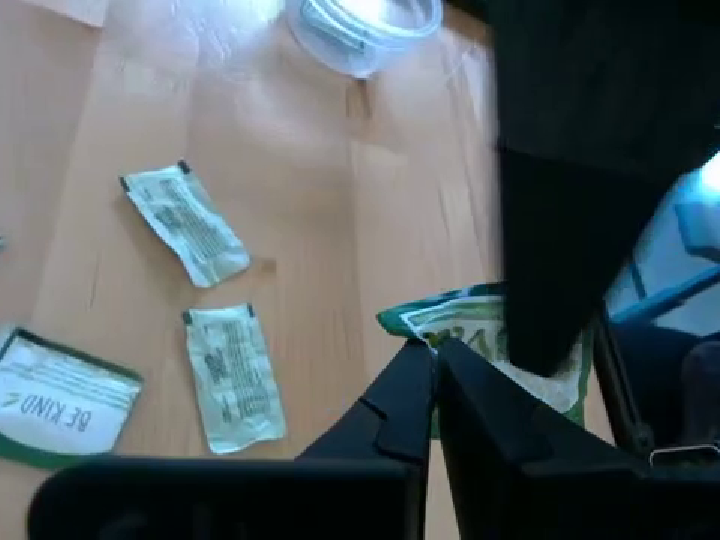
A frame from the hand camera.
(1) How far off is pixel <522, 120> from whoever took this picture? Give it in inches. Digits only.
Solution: 3.2
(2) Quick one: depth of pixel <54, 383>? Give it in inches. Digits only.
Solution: 6.8
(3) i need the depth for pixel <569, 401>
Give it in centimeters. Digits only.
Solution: 11.0
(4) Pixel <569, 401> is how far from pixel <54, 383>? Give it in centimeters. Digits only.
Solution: 16.8
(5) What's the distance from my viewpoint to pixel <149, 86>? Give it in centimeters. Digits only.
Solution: 24.9
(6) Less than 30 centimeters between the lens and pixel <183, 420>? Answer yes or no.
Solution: Yes
